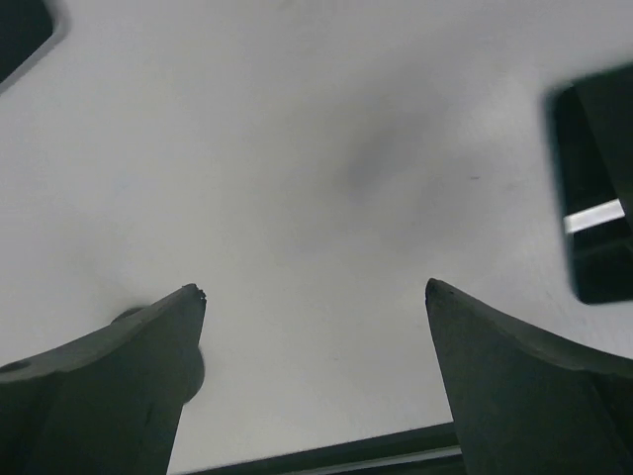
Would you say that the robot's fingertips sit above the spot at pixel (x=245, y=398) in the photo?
yes
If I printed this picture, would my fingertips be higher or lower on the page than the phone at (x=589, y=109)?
lower
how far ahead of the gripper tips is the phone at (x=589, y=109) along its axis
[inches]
4.9 inches
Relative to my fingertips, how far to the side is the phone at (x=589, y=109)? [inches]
right: 6.4 inches
